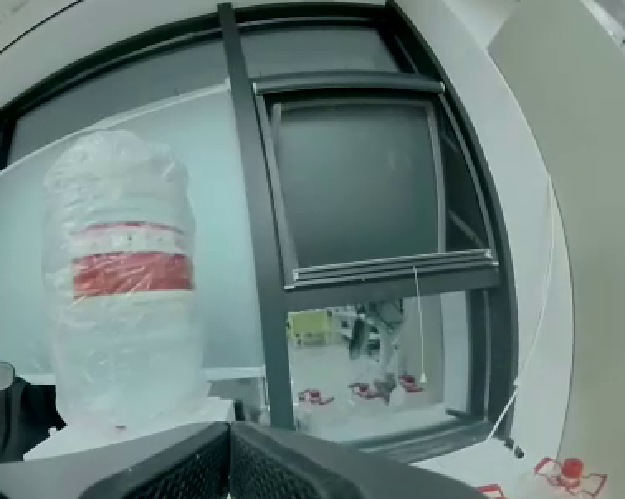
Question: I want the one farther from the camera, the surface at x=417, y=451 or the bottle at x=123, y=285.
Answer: Looks like the surface at x=417, y=451.

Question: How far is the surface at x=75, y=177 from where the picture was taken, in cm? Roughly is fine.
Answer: Depth: 25 cm.

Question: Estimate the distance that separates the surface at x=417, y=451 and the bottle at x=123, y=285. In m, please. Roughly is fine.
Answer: Around 1.13 m, point to point.

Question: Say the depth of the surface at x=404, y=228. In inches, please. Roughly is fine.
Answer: Looks like 44 in.

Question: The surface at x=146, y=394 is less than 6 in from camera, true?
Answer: no

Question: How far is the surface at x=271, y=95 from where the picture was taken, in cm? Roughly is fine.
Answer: Roughly 99 cm from the viewpoint.

